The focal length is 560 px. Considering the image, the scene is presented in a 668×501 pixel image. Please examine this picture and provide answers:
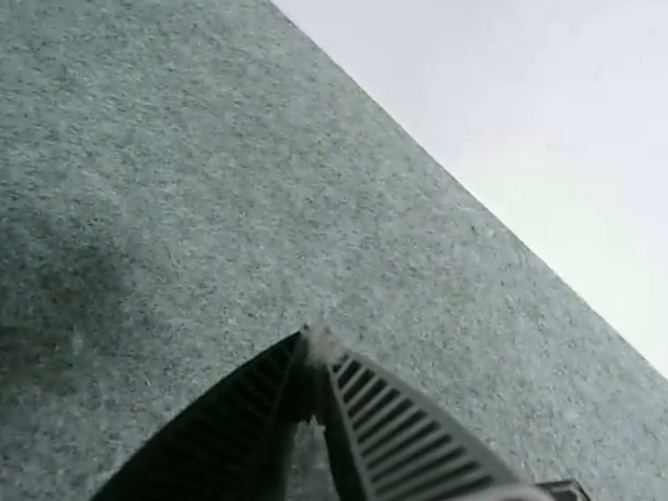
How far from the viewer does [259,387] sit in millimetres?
115

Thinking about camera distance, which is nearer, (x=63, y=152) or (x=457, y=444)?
(x=457, y=444)

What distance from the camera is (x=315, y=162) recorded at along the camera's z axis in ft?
1.198

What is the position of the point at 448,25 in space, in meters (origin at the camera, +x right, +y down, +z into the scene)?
(0.079, -0.155, 0.393)

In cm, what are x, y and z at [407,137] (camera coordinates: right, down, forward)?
(5.7, -8.8, 43.8)

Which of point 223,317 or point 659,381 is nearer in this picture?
point 223,317

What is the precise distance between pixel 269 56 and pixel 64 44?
14.0 centimetres

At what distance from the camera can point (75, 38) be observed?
0.322m

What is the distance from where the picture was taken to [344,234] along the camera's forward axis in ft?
1.109

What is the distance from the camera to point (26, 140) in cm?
26.6

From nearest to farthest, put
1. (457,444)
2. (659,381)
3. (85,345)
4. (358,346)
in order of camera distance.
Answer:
(457,444), (85,345), (358,346), (659,381)

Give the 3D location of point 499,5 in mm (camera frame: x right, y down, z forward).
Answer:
(108, -160, 371)

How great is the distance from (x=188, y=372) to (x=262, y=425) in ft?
0.474

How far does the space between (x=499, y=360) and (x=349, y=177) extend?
15.0 centimetres

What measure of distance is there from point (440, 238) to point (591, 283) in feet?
0.439

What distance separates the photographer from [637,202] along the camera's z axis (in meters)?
0.383

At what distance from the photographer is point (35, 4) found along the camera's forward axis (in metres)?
0.322

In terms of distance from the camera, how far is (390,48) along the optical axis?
1.384ft

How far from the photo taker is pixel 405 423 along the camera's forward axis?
0.100 metres

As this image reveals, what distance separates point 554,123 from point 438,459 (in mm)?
347

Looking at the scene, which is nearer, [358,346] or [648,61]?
[358,346]

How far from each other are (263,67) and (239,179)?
11.7cm

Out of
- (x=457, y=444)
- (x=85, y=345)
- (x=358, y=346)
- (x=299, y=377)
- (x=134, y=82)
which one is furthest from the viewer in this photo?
(x=134, y=82)
